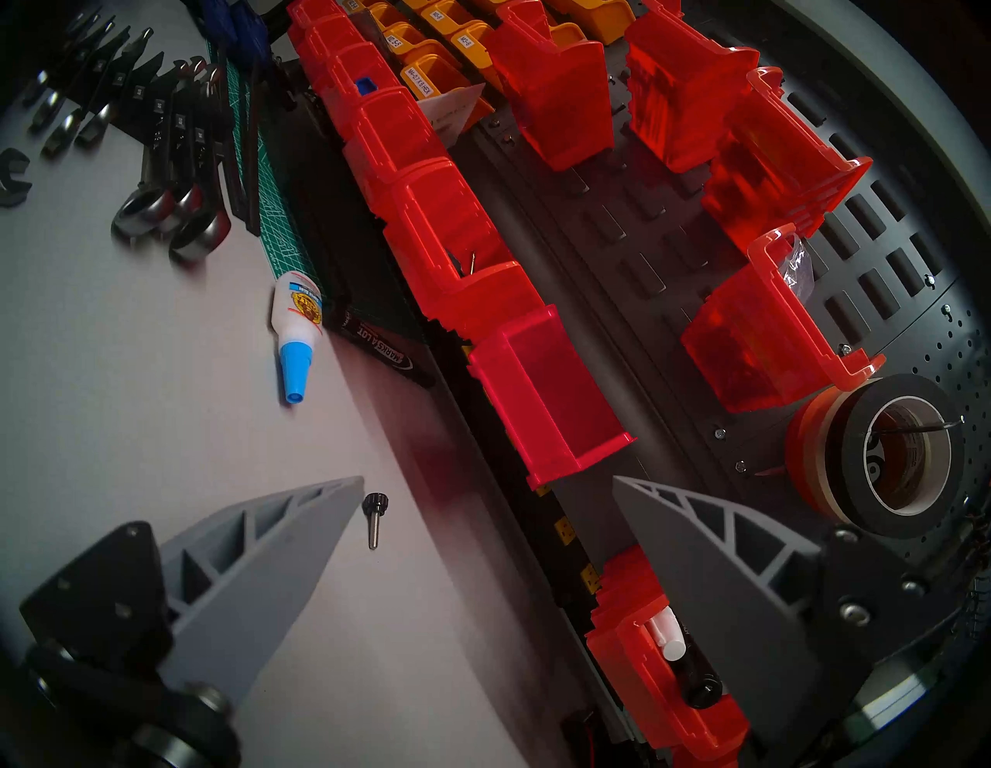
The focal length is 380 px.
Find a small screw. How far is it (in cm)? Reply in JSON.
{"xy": [376, 502], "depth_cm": 21.8}
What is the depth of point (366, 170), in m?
0.28
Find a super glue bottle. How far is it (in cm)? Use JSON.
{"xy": [297, 307], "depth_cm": 23.4}
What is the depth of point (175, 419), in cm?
14.0
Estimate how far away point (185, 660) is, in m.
0.04
